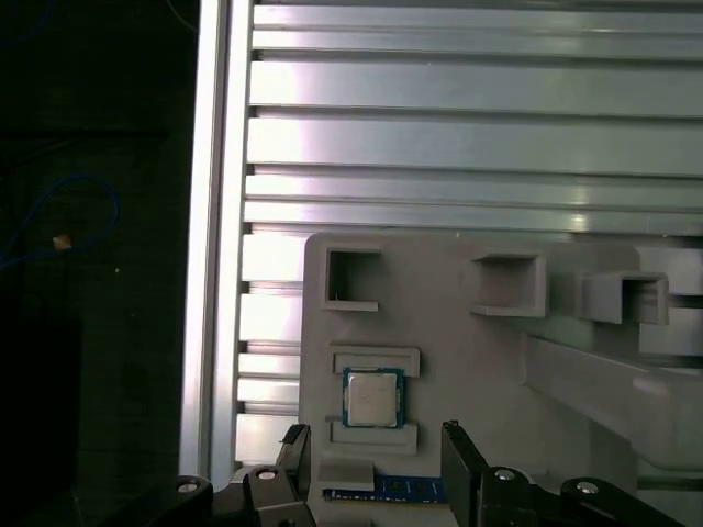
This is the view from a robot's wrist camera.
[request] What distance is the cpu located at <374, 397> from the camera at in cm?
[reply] Roughly 26.6 cm.
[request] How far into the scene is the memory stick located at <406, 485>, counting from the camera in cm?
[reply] Roughly 26.6 cm.
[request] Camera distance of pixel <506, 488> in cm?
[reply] Roughly 10.1 cm.
